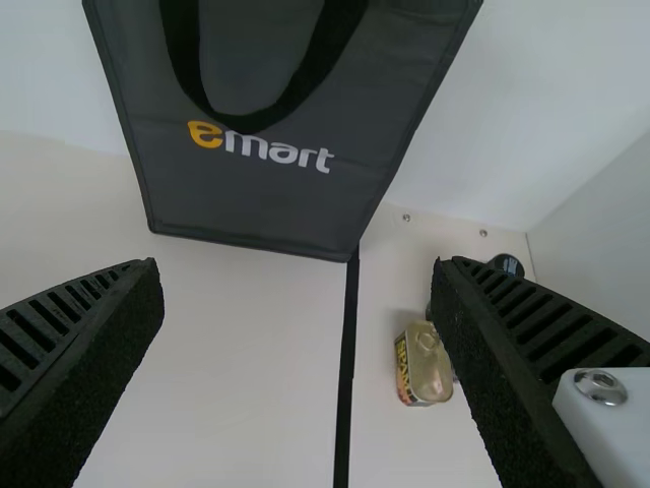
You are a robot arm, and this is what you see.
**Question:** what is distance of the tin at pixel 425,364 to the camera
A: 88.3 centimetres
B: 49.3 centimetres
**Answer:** B

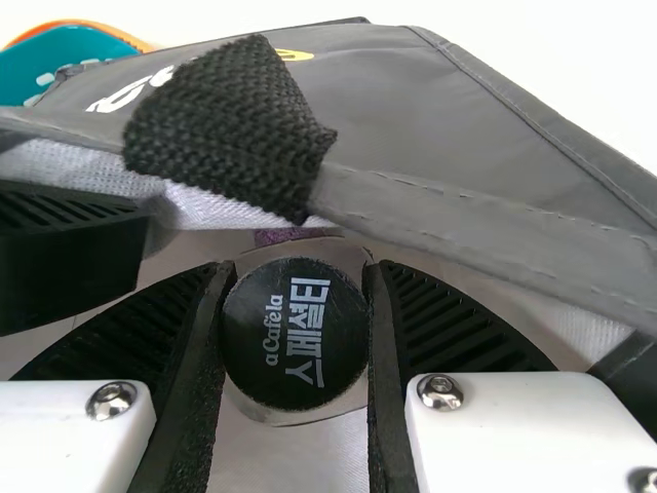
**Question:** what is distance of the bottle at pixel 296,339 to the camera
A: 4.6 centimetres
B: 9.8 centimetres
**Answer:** B

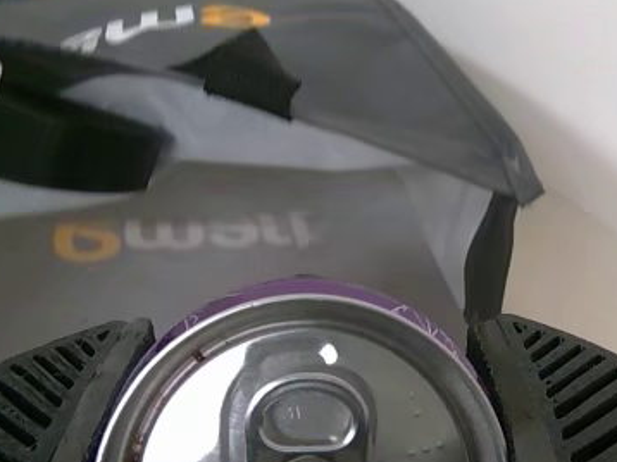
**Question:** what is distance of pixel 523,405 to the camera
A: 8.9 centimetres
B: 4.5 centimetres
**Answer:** A

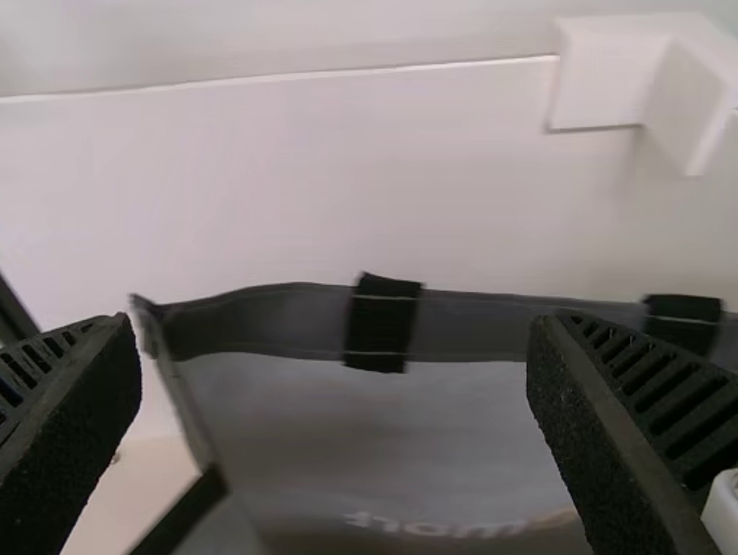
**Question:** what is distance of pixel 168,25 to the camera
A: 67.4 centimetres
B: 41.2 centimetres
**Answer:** B

